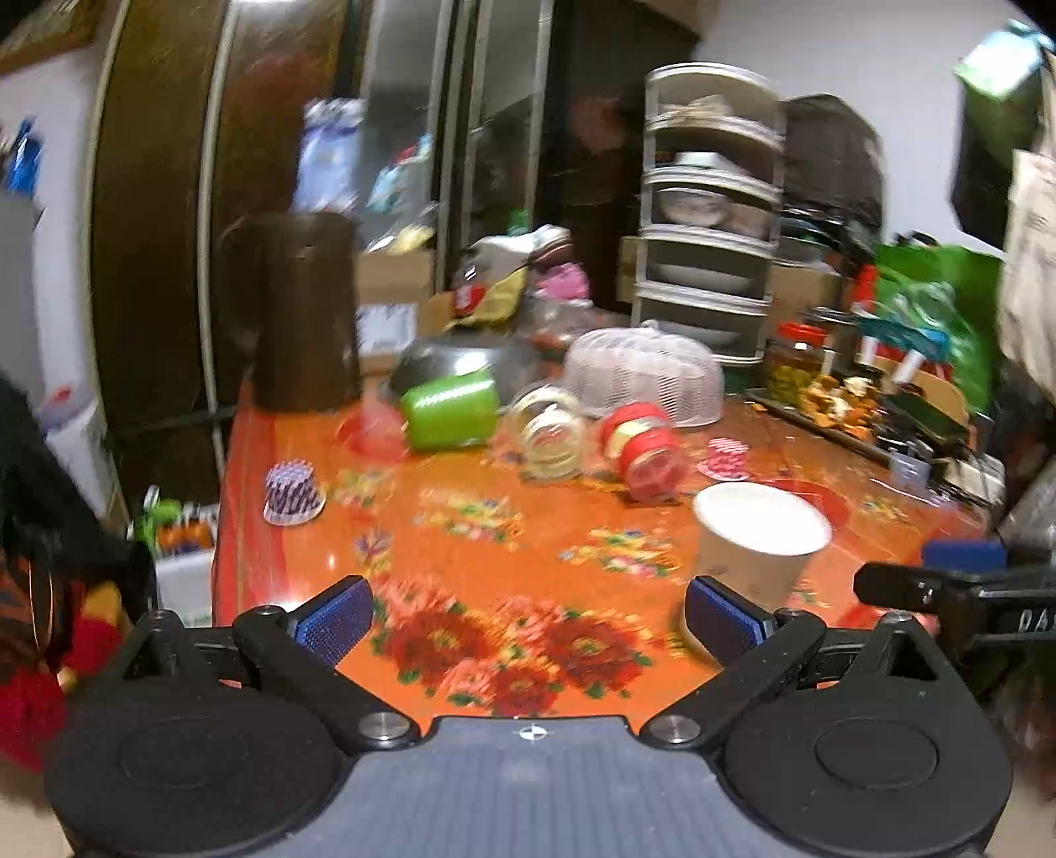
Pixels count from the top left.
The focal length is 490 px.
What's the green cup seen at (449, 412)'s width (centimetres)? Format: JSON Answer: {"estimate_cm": 9.0}
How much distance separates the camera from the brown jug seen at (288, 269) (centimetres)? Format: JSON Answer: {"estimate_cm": 50.8}
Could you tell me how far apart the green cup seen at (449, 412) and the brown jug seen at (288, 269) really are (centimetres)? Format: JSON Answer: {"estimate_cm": 28.6}
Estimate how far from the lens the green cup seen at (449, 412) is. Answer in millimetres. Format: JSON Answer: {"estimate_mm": 465}
